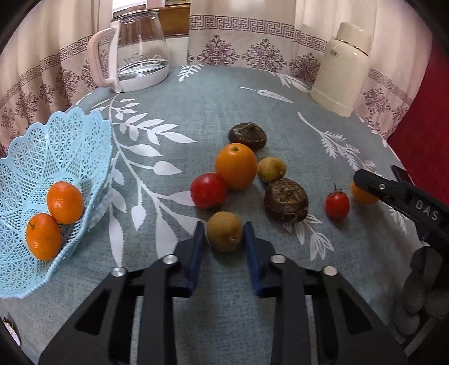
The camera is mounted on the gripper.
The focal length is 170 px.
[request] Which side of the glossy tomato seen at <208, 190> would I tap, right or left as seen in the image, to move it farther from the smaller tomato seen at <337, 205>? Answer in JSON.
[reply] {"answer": "right"}
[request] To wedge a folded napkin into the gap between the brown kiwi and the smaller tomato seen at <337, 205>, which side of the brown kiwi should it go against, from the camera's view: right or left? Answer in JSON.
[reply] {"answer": "right"}
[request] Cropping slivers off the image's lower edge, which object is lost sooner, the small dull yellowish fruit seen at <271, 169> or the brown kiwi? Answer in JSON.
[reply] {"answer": "the brown kiwi"}
